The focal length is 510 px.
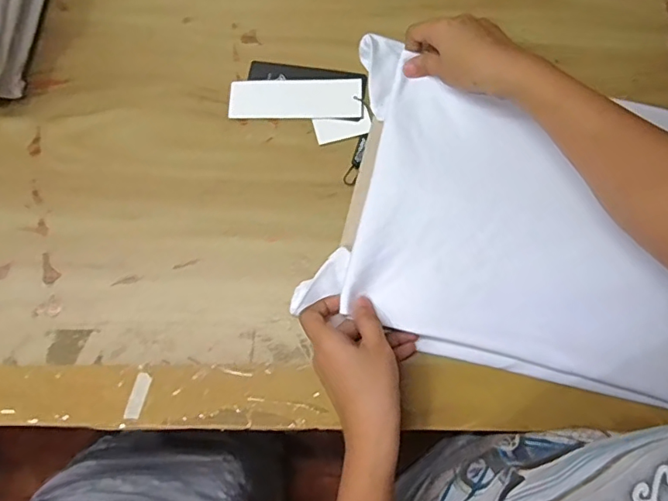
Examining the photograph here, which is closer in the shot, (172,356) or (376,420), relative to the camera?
(376,420)

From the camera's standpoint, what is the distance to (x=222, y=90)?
479 millimetres

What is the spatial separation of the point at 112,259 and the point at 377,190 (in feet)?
0.75

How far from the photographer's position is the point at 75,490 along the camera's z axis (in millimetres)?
861

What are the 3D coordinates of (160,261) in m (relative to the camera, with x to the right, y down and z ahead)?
(-0.145, 0.008, 0.445)

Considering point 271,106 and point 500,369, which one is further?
point 271,106

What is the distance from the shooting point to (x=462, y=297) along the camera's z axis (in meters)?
0.41

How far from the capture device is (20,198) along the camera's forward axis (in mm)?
464

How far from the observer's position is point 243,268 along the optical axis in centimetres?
44.3

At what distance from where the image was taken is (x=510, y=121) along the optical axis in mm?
429

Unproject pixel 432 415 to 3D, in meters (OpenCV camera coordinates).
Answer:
(0.078, 0.129, 0.407)

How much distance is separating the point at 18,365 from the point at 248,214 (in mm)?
212

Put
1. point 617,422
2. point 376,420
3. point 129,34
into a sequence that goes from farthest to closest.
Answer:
1. point 129,34
2. point 617,422
3. point 376,420

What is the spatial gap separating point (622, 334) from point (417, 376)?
0.16 m

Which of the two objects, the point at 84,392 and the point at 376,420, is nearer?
the point at 376,420

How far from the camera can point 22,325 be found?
0.44 metres

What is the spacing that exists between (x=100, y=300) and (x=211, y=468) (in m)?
0.64

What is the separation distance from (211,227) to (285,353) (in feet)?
0.41

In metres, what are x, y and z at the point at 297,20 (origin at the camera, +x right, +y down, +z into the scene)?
(-0.035, -0.224, 0.493)

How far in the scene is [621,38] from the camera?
1.550ft

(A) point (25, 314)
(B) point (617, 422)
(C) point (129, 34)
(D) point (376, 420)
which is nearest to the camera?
(D) point (376, 420)

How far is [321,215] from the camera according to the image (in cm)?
45.1

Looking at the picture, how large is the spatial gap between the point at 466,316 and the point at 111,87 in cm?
38.0
